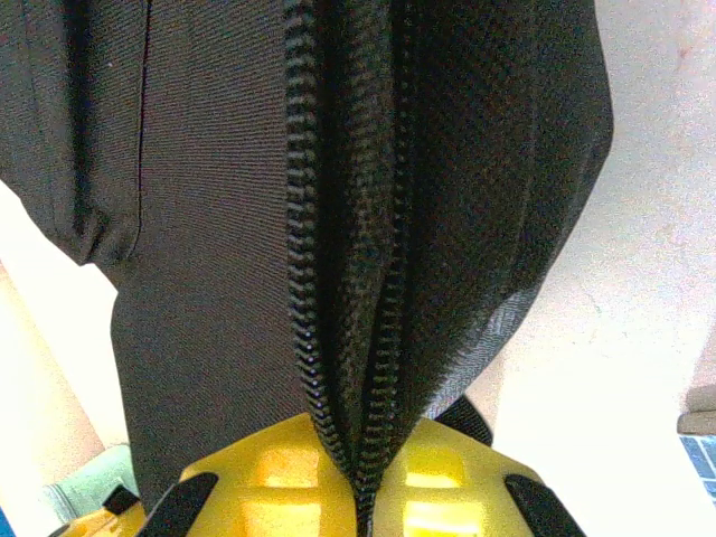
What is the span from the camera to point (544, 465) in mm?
145

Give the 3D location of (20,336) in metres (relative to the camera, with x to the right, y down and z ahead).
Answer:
(-0.512, 0.103, 0.665)

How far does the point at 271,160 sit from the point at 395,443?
0.364ft

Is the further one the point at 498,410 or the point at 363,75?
the point at 498,410

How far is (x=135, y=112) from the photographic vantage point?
7.53 inches

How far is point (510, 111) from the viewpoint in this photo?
0.078 metres

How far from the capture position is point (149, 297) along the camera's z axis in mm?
229

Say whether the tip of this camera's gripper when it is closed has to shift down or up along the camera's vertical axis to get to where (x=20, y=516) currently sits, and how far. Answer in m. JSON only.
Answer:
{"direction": "down", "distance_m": 0.299}

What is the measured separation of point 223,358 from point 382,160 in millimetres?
151

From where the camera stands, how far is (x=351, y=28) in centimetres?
6.4

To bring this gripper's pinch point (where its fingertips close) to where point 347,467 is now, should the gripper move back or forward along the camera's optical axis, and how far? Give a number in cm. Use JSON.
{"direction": "back", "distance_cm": 2.4}

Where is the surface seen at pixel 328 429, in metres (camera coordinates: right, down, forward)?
(-0.005, 0.029, 0.079)

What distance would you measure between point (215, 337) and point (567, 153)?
0.521 ft

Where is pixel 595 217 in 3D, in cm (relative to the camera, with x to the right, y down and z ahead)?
(6.0, -1.3, 11.0)

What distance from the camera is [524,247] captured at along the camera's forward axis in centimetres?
10.4

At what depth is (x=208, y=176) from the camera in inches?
7.01

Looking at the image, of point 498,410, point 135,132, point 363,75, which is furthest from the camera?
point 135,132

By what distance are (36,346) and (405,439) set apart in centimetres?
78.4

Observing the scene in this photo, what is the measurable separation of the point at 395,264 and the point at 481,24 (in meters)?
0.043

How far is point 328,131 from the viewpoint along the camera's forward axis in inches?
2.63

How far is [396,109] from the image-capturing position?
0.073 meters

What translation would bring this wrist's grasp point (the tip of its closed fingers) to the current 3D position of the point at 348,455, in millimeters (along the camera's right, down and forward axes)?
(-3, -3, -23)

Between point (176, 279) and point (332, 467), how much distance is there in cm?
16.9

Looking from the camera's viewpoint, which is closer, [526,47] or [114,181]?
[526,47]

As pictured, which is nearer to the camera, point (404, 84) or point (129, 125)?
point (404, 84)

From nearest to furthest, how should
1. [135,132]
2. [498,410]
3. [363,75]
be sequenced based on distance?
[363,75] < [498,410] < [135,132]

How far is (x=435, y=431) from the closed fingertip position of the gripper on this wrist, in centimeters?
2.1
